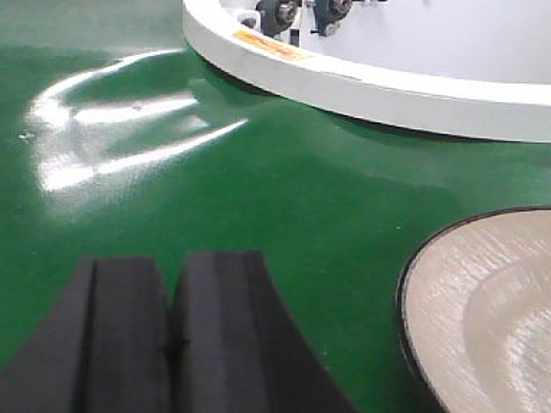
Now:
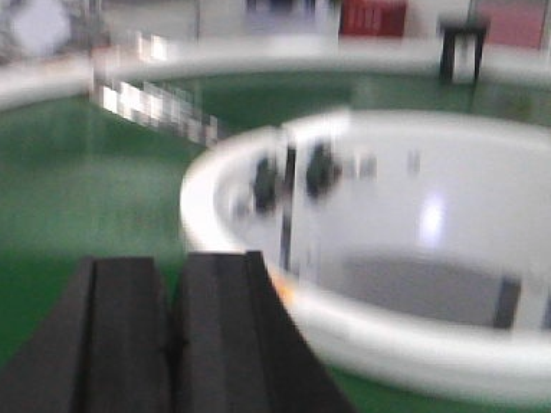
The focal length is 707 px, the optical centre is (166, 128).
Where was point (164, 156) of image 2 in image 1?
out of view
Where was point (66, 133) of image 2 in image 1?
out of view
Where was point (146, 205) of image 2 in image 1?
[147, 11]
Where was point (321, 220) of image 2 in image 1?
[329, 51]
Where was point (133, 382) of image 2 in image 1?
on the gripper
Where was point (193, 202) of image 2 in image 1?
out of view
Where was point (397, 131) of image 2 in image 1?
out of view
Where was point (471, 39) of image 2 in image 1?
out of view
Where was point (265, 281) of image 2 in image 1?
on the gripper
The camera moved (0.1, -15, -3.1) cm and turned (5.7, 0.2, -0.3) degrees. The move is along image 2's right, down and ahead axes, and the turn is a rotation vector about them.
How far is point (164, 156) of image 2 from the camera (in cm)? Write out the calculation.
Match in image 1: out of view, so can't triangulate
Depth ≈ 103.2 cm
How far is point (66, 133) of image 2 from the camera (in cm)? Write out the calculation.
Match in image 1: out of view, so can't triangulate
Depth ≈ 111.8 cm
